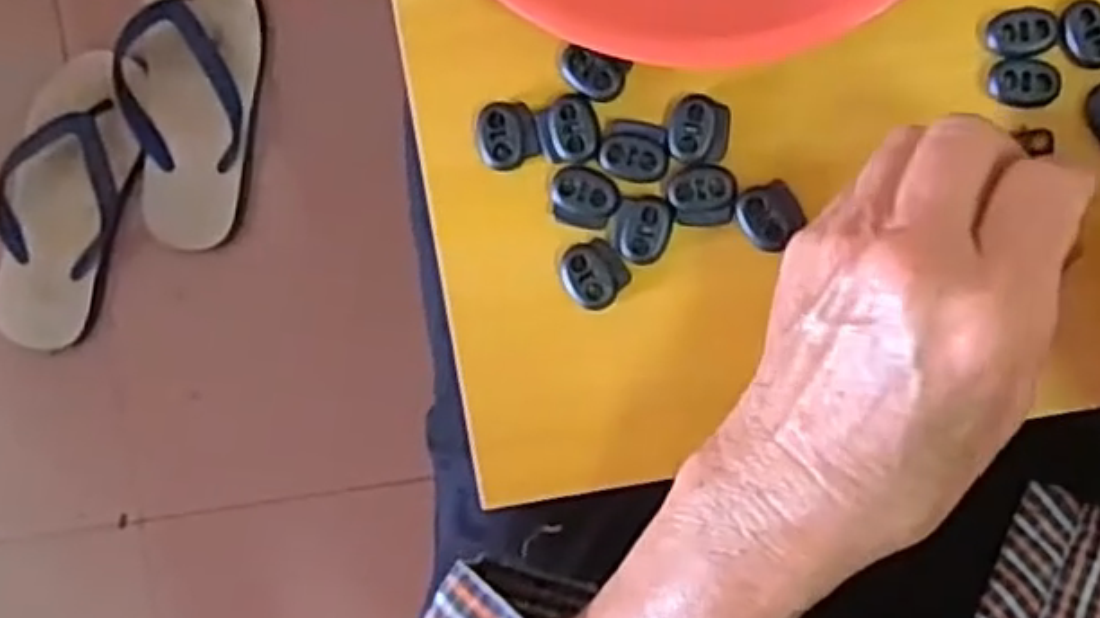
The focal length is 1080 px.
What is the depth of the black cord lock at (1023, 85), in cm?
33.7
